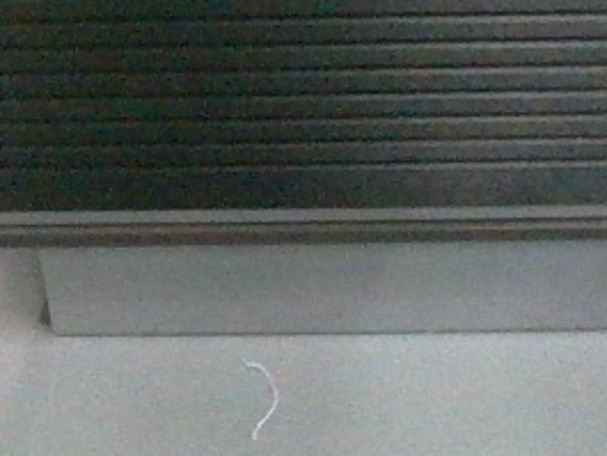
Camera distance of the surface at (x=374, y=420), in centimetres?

87.4 cm

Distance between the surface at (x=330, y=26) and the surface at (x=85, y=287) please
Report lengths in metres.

0.380 m

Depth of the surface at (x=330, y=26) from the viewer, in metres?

0.739 m

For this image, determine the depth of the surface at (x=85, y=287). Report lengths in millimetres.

927 mm

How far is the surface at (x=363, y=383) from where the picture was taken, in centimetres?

91.4 cm

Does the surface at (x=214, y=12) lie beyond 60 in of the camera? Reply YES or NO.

NO

